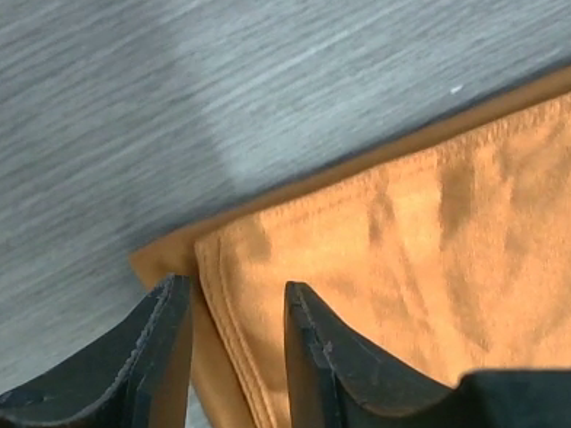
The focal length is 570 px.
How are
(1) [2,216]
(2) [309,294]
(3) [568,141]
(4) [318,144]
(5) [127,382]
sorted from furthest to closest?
(3) [568,141] > (4) [318,144] > (1) [2,216] > (2) [309,294] > (5) [127,382]

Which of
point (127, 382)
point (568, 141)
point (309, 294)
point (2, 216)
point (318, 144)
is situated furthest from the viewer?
point (568, 141)

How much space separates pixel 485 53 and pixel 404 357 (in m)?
0.107

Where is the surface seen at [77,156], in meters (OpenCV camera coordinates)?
(-0.059, -0.016, 0.158)

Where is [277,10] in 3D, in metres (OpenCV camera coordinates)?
(-0.003, -0.060, 0.168)

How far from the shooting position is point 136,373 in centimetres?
8.5

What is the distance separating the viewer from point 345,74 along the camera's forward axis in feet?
0.587

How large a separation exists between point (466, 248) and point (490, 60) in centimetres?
6.3

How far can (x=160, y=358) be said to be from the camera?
0.092 metres

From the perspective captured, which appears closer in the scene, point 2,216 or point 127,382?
point 127,382

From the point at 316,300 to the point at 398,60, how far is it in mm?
94

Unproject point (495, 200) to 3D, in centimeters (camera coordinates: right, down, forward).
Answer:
(7.1, -0.5, 19.9)

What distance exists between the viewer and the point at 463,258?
7.85 inches

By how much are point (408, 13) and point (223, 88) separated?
0.064 m

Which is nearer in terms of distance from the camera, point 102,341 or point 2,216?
point 102,341

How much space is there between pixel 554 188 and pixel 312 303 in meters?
0.125

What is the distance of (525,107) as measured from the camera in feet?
0.648

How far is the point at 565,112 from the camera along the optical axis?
0.653 ft

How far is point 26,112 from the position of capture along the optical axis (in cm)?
15.2

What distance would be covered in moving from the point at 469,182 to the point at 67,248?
0.130m

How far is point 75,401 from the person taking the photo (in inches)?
2.80

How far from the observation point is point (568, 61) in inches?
8.04
